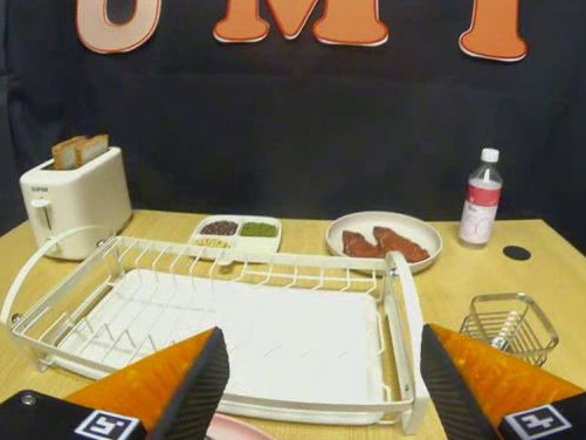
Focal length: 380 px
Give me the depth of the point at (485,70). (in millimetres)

644

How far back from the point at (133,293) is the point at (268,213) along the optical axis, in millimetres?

344

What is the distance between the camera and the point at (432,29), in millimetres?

622

